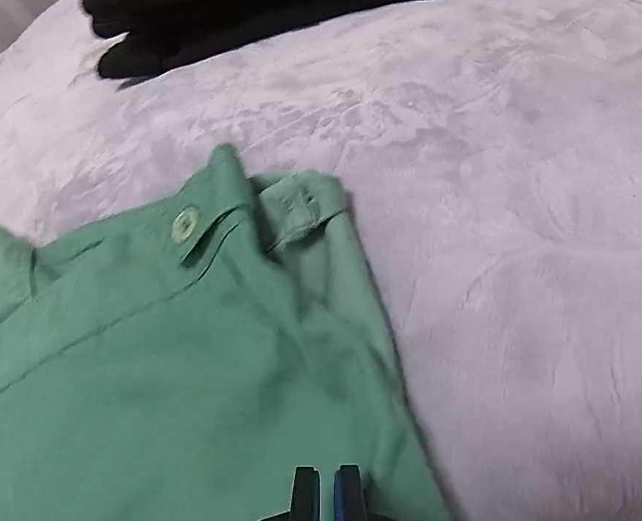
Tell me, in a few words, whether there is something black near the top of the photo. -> Yes, there is.
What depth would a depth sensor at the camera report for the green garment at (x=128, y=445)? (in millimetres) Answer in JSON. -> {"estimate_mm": 164}
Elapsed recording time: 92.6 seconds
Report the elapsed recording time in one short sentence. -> The elapsed recording time is 92.6 seconds.
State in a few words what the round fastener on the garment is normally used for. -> Fastening clothing closed
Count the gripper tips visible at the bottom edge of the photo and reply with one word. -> Two
